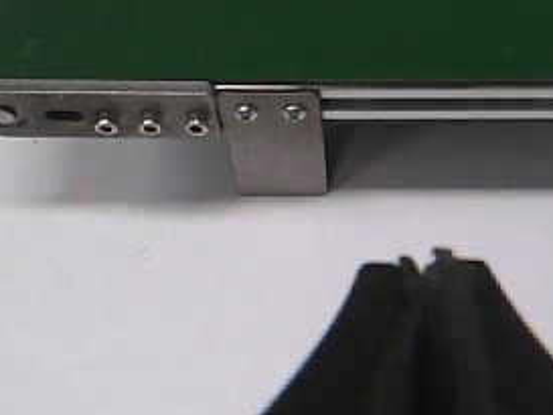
What depth would a depth sensor at the camera report for the spot at [319, 349]?
0.098m.
What's the depth of the spot at [229, 409] in this frame?
0.346m.
How far does the camera sit from the spot at [325, 69]?
0.320m.
Please estimate how far the spot at [229, 409] lies from the spot at [319, 349].
0.254m.
is the spot at [215, 108] closer than 0.14m to the camera
No.
